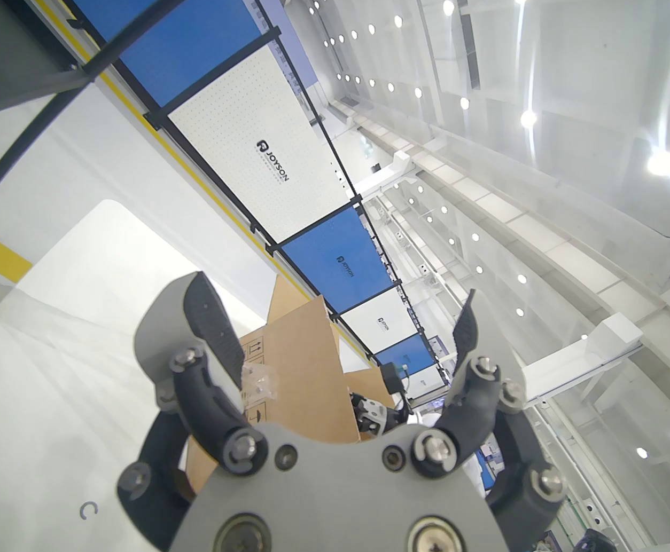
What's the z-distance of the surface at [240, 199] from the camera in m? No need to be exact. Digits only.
2.5
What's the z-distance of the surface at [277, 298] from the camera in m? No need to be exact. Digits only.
0.5
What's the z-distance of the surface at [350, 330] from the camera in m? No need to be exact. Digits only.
4.1
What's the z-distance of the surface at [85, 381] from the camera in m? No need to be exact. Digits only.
0.3
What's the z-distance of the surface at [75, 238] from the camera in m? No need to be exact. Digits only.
0.4
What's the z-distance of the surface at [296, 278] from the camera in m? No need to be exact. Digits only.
3.1
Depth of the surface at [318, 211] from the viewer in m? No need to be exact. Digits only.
2.7
